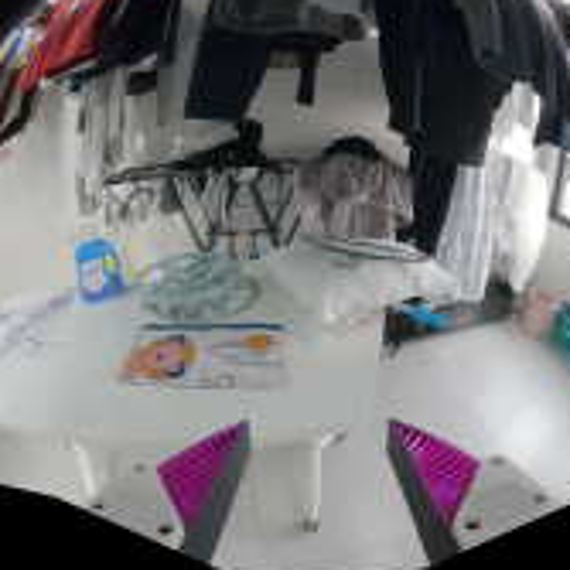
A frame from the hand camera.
Q1. please estimate depth for the white table at pixel column 349, row 394
A1. 51.8 cm

Q2. The printed sheet at pixel column 206, row 360 and the spot at pixel column 97, row 261: which one is nearer to the camera?
A2. the printed sheet

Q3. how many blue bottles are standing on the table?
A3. there's one blue bottle on the table.

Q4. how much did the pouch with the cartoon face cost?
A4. can't tell from the photo

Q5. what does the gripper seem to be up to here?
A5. it looks like it's about to handle or tidy the things on the table, though it isn't holding anything yet.

Q6. How far off is the surface at column 203, row 424 from whoever took this picture?
A6. 44.0 cm

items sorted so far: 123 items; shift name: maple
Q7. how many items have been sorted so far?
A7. 123 items

